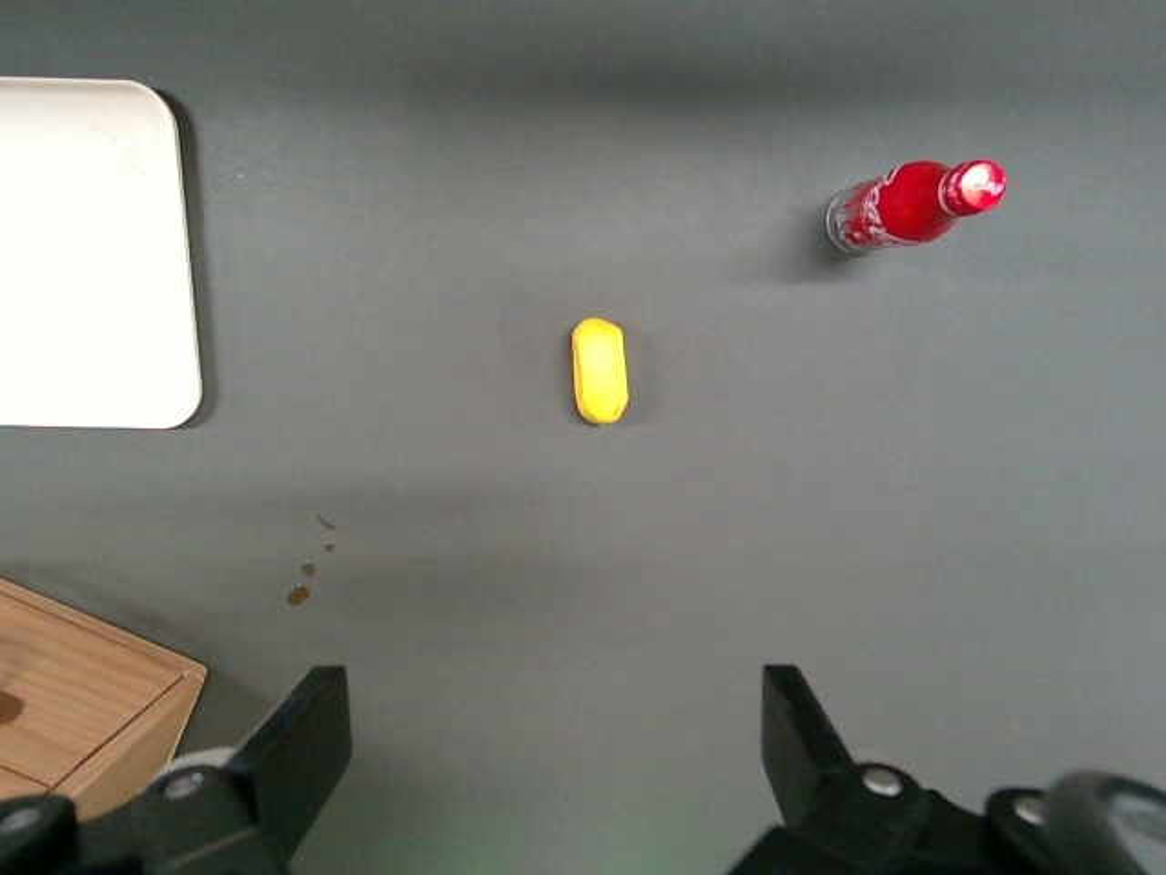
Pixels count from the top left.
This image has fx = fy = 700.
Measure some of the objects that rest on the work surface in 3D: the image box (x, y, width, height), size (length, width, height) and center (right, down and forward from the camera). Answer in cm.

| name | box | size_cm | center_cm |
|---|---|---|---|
| red bottle | [825, 160, 181, 93] | [4.7, 4.3, 18.3] | [20.1, -15.1, 46.1] |

